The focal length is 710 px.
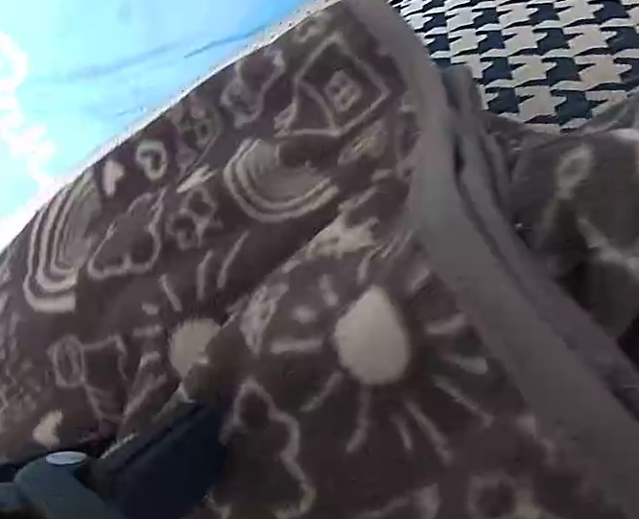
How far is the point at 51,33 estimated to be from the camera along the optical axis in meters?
0.461

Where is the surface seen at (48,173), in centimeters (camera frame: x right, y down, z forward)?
(-20.9, -6.4, 51.9)

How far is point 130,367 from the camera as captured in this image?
0.605ft

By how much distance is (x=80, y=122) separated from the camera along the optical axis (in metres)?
0.491

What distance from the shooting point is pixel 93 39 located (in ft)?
1.502

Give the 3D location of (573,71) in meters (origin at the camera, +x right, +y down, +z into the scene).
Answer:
(0.088, -0.067, 0.234)

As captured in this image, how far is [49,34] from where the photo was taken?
0.462 meters

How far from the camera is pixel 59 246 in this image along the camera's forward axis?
21.5 cm

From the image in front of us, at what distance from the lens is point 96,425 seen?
0.184 m

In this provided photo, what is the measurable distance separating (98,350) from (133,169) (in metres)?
0.056

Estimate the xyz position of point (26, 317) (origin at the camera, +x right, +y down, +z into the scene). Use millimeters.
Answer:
(-89, 17, 203)

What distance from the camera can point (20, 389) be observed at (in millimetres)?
194

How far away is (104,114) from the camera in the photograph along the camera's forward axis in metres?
0.484
